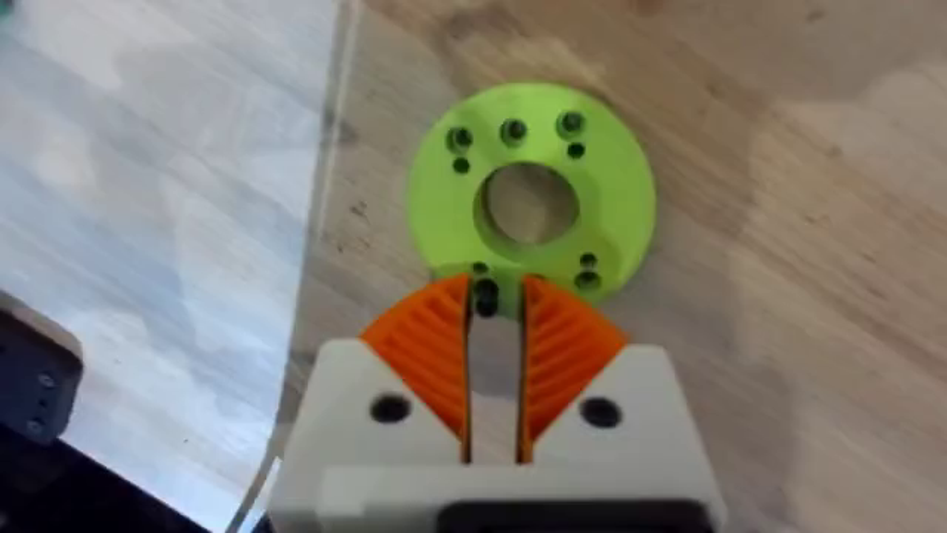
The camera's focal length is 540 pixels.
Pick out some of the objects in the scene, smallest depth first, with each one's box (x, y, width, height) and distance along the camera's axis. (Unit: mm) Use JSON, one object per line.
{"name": "lime green plastic ring", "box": [408, 83, 248, 235], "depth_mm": 164}
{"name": "black plastic part", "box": [561, 111, 23, 22], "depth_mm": 164}
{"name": "black plastic part", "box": [500, 118, 27, 26], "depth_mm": 169}
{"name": "black plastic part", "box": [0, 311, 81, 133], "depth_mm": 289}

